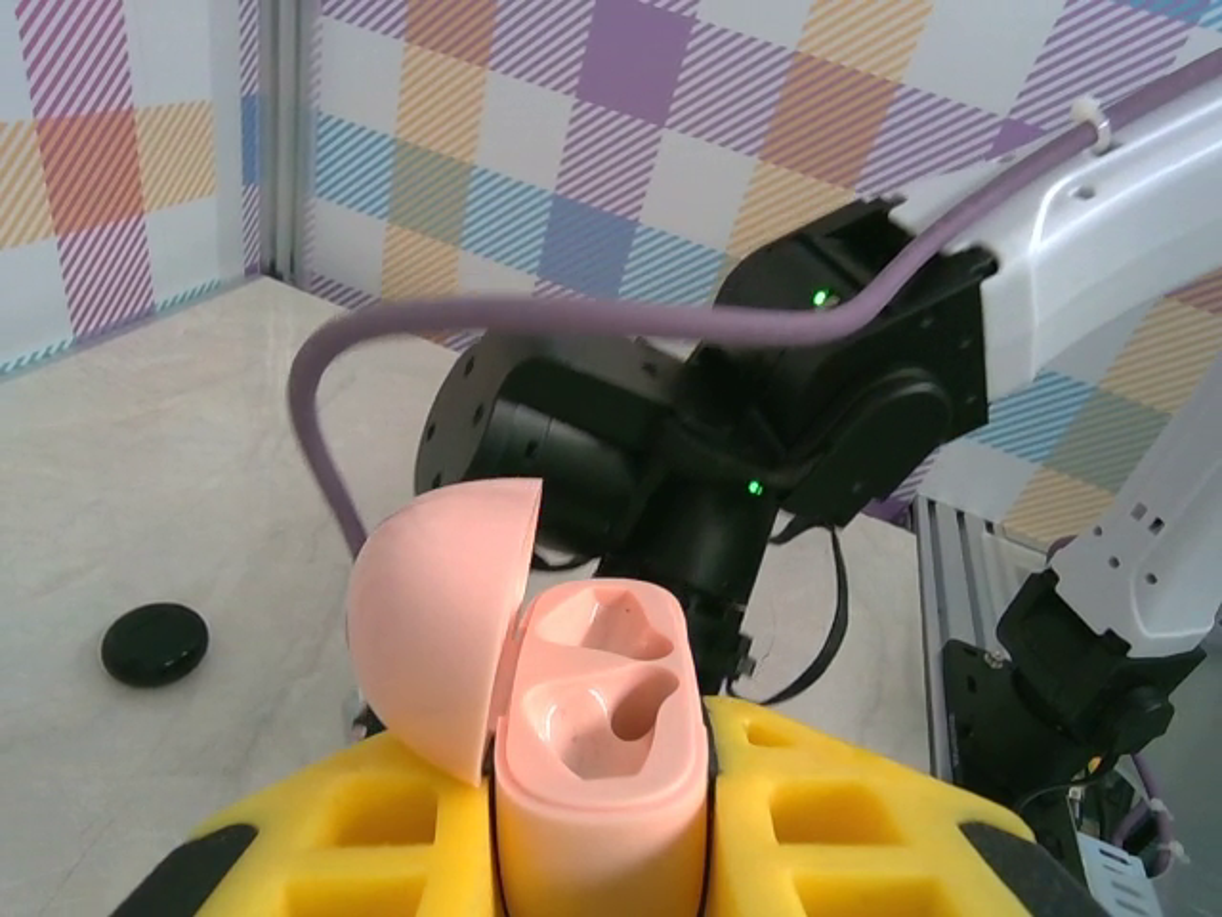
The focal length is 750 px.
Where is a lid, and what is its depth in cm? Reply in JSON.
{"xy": [436, 616], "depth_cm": 6.7}
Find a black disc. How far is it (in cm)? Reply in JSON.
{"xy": [159, 644], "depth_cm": 38.8}
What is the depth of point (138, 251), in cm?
66.9
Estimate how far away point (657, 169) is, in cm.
68.9
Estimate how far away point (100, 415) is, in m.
0.547
